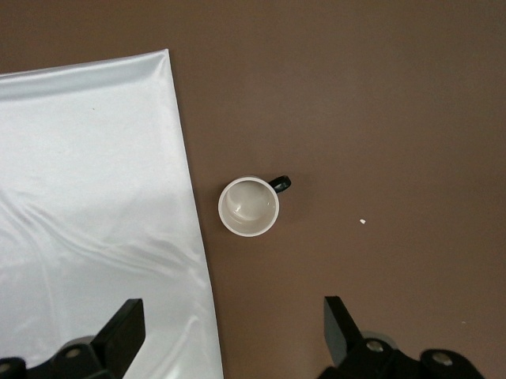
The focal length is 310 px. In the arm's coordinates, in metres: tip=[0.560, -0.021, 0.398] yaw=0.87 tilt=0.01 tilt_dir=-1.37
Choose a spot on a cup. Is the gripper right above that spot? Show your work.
Cup: pixel (248, 204)
Going straight down, the gripper lands at: (248, 195)
Offset right in the picture ≈ -0.001 m
Offset up in the picture ≈ -0.018 m
Picture right, in the arm's axes = (cos(yaw), sin(yaw)) = (cos(0.87), sin(0.87)) = (0.645, 0.764)
Picture up, in the arm's axes = (-sin(yaw), cos(yaw)) = (-0.764, 0.645)
Move = offset right · picture right + offset up · picture up = -0.001 · (0.645, 0.764) + (-0.018) · (-0.764, 0.645) = (0.013, -0.012) m
New position = tip + move = (0.560, -0.021) + (0.013, -0.012) = (0.573, -0.033) m
Distance to move = √(0.013² + (-0.012)²) = 0.018 m
Lined up (within 0.02 m)? 0.018 < 0.02, so yes
